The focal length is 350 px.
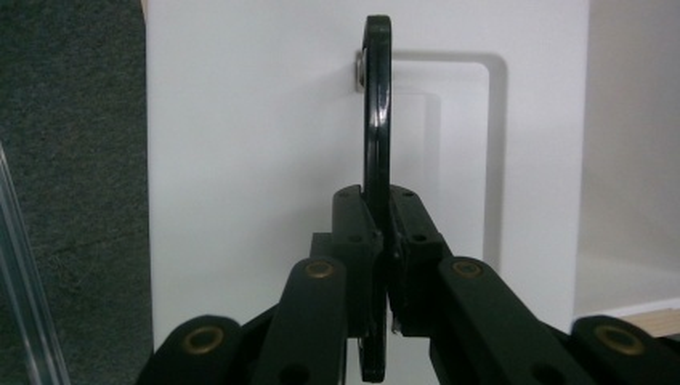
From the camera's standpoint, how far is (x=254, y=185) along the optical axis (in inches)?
6.94

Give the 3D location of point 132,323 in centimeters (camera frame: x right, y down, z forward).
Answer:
(-58.4, 36.6, 97.0)

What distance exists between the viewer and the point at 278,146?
176 millimetres

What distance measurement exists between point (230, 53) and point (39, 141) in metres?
1.015

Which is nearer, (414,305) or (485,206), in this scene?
(414,305)

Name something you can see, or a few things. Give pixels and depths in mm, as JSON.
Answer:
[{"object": "handle", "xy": [377, 121], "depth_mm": 94}]

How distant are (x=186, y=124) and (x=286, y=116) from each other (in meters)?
0.048

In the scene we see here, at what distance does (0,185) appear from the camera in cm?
86.7

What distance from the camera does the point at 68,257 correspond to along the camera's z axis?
92.1 centimetres

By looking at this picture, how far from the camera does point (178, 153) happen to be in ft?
0.552

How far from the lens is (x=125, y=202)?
928mm

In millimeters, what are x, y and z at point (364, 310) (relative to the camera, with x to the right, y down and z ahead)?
(6, 27, 81)

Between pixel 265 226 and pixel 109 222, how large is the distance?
3.107 feet

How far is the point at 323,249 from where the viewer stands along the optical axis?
0.087 metres

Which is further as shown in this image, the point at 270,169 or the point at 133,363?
the point at 133,363

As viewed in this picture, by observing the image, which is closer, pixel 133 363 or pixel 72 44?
pixel 72 44

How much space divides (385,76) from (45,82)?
1113mm

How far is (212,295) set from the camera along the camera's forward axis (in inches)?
7.06
